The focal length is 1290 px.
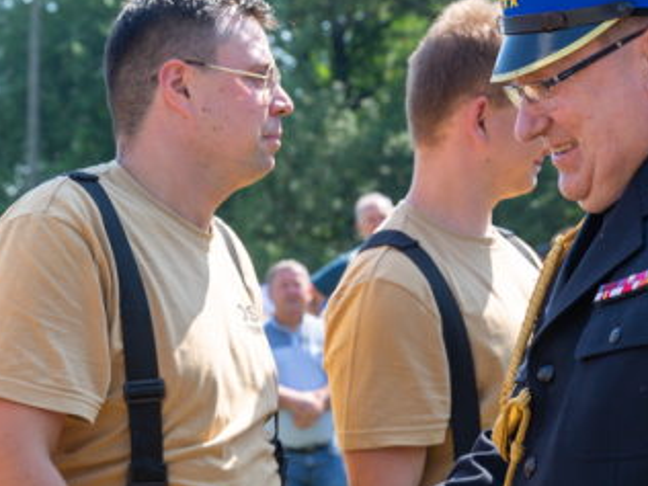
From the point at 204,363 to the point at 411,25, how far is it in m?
28.8

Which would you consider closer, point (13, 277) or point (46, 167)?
point (13, 277)

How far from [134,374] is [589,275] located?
3.04 ft

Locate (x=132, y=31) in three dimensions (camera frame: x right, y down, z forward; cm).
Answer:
(-44, -49, 296)

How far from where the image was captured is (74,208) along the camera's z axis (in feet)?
8.54

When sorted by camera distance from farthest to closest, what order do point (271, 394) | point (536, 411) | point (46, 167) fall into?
1. point (46, 167)
2. point (271, 394)
3. point (536, 411)

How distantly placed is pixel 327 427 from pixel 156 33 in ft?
20.7

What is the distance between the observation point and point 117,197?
9.05 ft

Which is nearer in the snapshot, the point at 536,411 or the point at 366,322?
the point at 536,411

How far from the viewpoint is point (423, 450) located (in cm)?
299

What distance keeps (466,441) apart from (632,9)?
1175 millimetres

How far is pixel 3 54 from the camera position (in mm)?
31657

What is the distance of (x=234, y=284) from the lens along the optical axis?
2.96 m

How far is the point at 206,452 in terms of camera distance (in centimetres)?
263

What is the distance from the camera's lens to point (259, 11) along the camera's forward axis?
3.09 metres

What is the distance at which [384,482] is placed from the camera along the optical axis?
2948 mm

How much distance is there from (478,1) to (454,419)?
1.10 m

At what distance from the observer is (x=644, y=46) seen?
218 cm

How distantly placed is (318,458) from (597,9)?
7.08m

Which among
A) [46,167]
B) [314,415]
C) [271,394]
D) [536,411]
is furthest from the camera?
[46,167]

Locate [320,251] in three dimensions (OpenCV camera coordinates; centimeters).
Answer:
(-6, 16, 2494)

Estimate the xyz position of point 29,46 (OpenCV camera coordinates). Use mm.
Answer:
(-7195, -4809, 31345)
